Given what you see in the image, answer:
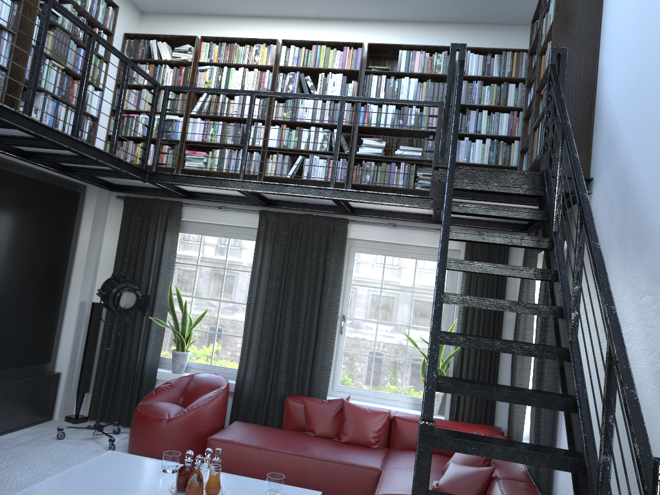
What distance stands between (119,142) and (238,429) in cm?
325

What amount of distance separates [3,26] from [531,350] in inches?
167

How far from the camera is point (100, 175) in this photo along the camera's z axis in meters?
5.33

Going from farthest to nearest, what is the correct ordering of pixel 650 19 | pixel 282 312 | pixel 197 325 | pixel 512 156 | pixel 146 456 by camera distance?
pixel 197 325
pixel 282 312
pixel 512 156
pixel 146 456
pixel 650 19

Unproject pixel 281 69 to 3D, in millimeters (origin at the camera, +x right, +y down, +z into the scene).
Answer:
(-506, -1614, 5936)

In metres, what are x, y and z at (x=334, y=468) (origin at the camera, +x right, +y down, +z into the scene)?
(0.03, 1.90, 4.46)

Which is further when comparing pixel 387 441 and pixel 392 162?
pixel 392 162

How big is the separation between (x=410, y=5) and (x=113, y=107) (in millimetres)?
3310

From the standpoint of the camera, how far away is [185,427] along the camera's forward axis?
4.88m

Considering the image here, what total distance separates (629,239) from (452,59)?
1.67 meters

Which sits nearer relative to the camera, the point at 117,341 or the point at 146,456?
the point at 146,456

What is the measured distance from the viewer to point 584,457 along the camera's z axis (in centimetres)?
196

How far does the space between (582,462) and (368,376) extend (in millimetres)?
3834

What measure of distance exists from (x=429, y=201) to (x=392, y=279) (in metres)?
1.29

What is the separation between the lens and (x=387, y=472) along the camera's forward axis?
14.2ft

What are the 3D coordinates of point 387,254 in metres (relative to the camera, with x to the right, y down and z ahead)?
(0.59, 0.30, 5.81)

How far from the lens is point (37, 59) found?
3.74 meters

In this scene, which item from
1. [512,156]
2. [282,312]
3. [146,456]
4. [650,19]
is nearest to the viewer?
[650,19]

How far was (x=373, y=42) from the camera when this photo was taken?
18.8 ft

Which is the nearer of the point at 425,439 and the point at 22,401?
the point at 425,439

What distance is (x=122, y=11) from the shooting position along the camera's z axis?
20.3 ft

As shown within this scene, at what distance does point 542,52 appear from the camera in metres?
4.19

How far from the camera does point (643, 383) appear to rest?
7.58 feet
